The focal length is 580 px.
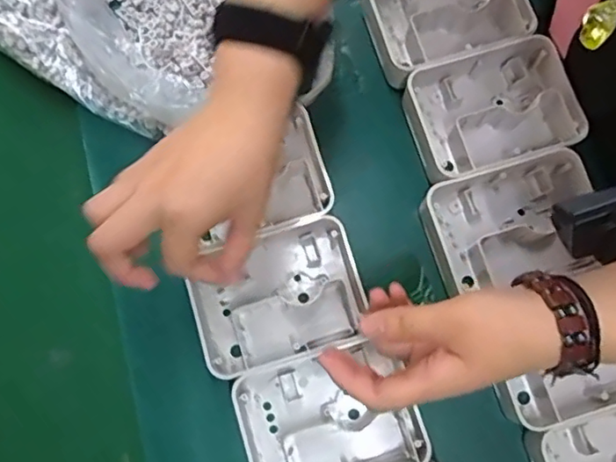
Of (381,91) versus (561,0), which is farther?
(381,91)

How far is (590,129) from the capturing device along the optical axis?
0.459 metres

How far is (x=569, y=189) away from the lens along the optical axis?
0.461 metres

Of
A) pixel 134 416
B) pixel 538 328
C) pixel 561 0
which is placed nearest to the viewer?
pixel 538 328

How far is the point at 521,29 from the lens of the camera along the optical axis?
494 millimetres

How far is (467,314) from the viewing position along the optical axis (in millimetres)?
300

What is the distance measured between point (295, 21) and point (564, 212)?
0.611ft

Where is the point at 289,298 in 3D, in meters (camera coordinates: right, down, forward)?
(-0.015, 0.055, 0.467)

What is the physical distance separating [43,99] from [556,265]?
471 mm

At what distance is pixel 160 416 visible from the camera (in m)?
0.483

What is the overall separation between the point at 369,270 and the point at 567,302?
0.704 feet

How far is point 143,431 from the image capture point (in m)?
0.478

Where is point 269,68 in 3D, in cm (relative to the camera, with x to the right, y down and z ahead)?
(-2.0, -8.5, 29.9)

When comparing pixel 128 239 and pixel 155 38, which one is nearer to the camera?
pixel 128 239

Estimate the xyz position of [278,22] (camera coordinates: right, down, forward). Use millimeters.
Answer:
(-16, -108, 298)

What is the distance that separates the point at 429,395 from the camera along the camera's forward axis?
0.304 meters

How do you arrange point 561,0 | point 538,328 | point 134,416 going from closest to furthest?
point 538,328, point 561,0, point 134,416

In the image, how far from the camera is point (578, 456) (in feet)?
1.450

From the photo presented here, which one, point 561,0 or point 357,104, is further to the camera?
point 357,104

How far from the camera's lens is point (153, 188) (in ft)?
0.991

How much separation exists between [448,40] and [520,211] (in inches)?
6.71

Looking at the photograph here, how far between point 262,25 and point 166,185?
0.097 m
